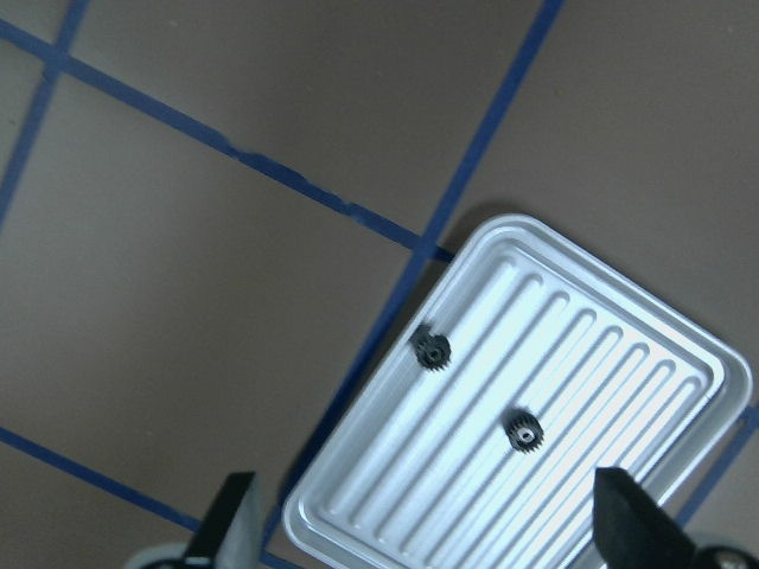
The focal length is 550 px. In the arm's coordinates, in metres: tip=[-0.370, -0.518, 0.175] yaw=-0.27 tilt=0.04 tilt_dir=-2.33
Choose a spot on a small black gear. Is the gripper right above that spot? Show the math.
Small black gear: pixel (431, 349)
Spot straight below the gripper: (407, 337)
Error right in the picture ≈ 0.013 m
Error up in the picture ≈ -0.007 m
Picture right, in the arm's axes = (cos(yaw), sin(yaw)) = (cos(-0.27), sin(-0.27)) = (0.964, -0.267)
Picture up, in the arm's axes = (-sin(yaw), cos(yaw)) = (0.267, 0.964)
Move = error right · picture right + error up · picture up = 0.013 · (0.964, -0.267) + (-0.007) · (0.267, 0.964) = (0.011, -0.010) m
New position = tip + move = (-0.370, -0.518) + (0.011, -0.010) = (-0.359, -0.528) m
Length of the move = √(0.011² + (-0.010)²) = 0.015 m
Lined up (within 0.02 m)? 0.015 < 0.02, so yes
